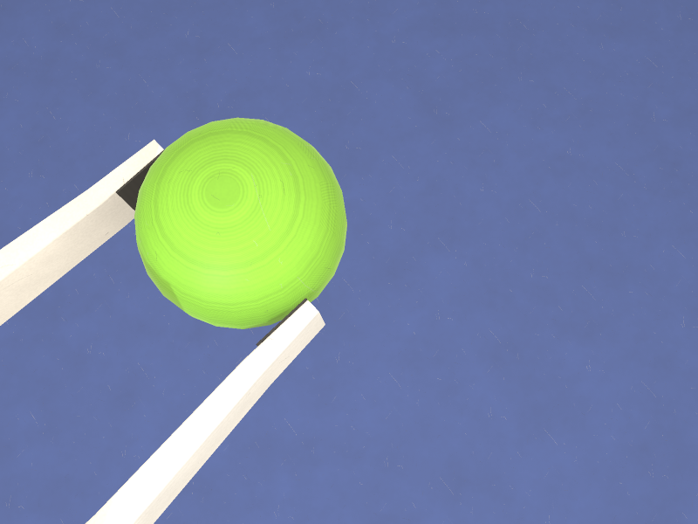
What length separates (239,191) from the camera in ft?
0.69

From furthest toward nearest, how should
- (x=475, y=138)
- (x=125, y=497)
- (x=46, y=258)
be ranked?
1. (x=475, y=138)
2. (x=46, y=258)
3. (x=125, y=497)

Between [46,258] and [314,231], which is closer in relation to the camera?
[314,231]

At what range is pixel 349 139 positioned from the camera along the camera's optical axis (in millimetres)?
1258

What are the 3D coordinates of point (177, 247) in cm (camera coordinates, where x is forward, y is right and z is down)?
(21.4, -4.7, -0.4)

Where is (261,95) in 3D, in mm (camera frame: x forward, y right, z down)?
(1292, -145, -276)

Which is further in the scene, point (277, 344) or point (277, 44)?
point (277, 44)

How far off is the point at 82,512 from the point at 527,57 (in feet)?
3.24

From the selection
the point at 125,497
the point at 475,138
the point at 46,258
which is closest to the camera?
the point at 125,497

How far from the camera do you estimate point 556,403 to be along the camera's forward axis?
108.4 centimetres

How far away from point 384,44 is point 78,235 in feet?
3.81

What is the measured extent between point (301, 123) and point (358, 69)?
143 millimetres

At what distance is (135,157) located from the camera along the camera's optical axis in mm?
241

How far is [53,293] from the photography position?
3.771ft

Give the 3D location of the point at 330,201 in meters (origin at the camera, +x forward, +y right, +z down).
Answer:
(0.225, -0.005, -0.018)

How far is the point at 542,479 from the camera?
1042 mm

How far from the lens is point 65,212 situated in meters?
0.24

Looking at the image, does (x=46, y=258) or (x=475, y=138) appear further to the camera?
(x=475, y=138)

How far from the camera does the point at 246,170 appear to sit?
21.4cm

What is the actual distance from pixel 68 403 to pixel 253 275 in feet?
3.16

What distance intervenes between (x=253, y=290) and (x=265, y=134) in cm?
4.5

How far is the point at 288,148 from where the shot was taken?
0.22m

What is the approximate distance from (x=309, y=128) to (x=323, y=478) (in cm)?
55.3
